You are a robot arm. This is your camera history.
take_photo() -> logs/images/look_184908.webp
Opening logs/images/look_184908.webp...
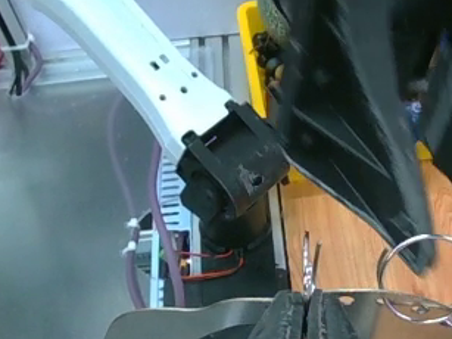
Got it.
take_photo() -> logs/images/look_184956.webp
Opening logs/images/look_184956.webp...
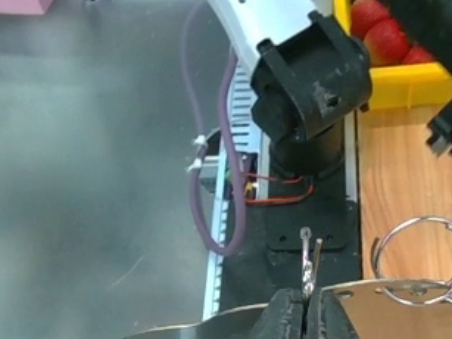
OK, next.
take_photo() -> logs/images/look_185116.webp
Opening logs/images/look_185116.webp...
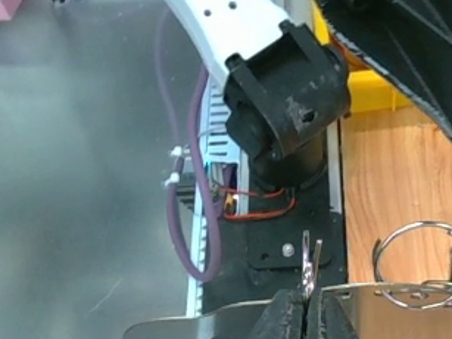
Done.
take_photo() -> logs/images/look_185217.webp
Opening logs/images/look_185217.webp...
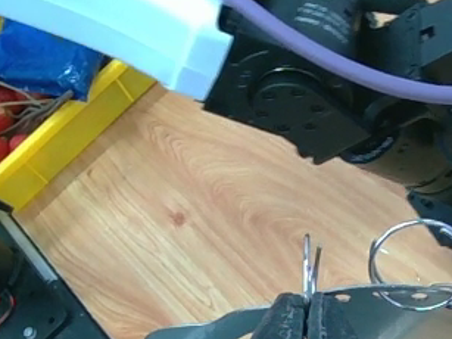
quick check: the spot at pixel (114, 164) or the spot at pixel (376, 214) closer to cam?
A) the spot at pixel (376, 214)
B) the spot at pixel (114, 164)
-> A
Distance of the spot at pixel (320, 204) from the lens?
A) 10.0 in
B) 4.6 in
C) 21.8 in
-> C
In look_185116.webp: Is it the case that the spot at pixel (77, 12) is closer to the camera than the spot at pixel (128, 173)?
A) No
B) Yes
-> A
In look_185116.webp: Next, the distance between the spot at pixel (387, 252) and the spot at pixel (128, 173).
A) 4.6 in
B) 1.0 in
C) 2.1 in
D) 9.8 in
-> D
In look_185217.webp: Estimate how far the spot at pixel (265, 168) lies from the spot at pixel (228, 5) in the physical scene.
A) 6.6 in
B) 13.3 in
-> B
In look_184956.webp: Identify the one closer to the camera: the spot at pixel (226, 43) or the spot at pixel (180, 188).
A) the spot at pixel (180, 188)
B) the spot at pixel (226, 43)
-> A
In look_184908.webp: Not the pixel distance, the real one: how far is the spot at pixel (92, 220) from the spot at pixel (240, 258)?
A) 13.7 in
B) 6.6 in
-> B
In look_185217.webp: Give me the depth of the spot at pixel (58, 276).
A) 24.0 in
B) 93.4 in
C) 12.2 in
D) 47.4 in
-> A
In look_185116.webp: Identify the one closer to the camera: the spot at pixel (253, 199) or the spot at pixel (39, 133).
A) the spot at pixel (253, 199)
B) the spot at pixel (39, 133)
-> A
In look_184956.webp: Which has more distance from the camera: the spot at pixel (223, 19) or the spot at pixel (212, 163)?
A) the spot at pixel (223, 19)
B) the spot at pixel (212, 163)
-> B
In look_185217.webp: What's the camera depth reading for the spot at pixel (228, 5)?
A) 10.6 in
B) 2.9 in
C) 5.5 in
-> A
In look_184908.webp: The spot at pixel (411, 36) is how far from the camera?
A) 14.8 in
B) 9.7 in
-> B
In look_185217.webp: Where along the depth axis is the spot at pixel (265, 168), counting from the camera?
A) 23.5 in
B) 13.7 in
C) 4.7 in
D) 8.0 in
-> A
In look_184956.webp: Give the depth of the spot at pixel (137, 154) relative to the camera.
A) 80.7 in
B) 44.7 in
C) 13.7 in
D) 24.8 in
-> D
